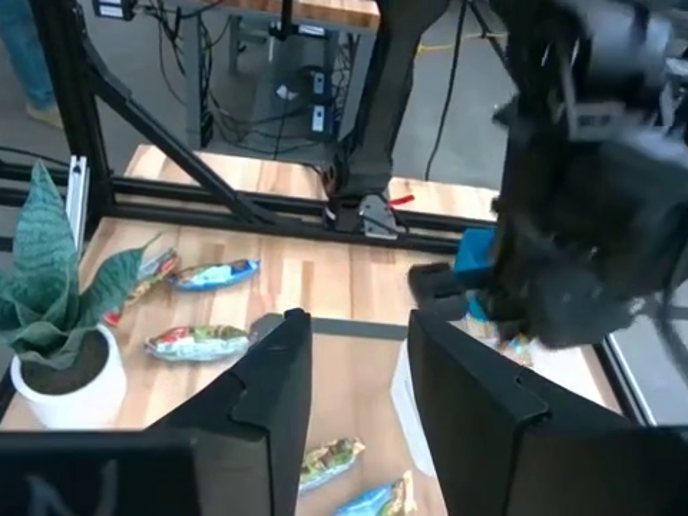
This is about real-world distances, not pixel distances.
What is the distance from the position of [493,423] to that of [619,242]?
222 mm

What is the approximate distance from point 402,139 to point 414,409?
2179mm

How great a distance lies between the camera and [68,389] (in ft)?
1.421

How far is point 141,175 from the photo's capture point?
74.2cm

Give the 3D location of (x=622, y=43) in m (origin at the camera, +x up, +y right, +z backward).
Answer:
(0.118, 0.154, -0.261)

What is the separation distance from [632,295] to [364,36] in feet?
4.583

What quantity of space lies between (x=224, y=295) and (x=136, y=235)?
0.552 ft

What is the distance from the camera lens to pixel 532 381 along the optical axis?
0.073m

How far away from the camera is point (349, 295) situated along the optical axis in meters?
0.663

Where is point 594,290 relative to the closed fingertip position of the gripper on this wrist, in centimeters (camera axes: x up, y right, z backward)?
(-0.2, 14.4, -17.7)

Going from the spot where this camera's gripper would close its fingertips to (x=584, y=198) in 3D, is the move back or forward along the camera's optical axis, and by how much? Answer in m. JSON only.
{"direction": "forward", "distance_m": 0.159}

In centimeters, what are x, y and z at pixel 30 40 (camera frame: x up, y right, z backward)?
(89.4, -129.1, -184.9)

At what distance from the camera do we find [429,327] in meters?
0.098

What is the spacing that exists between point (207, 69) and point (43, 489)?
1.800 m

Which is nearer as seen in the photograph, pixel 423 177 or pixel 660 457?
pixel 660 457

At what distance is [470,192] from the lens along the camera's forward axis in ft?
2.892

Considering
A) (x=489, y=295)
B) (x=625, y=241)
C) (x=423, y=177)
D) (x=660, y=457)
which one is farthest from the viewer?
(x=423, y=177)

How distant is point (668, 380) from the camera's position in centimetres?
174.6

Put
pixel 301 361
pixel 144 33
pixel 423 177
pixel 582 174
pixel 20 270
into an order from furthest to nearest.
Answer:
pixel 144 33
pixel 423 177
pixel 20 270
pixel 582 174
pixel 301 361

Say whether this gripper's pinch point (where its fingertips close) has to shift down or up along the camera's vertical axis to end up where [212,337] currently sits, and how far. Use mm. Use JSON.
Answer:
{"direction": "down", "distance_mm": 77}

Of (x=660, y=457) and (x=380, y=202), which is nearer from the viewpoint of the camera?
(x=660, y=457)

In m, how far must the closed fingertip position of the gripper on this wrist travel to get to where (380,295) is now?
0.567

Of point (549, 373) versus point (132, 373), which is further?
point (549, 373)

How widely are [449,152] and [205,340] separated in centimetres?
223.3

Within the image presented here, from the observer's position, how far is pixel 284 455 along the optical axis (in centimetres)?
7.0

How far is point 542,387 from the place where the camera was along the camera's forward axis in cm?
7.1

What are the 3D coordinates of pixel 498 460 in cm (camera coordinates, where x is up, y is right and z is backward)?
(-2.8, 2.1, -6.6)
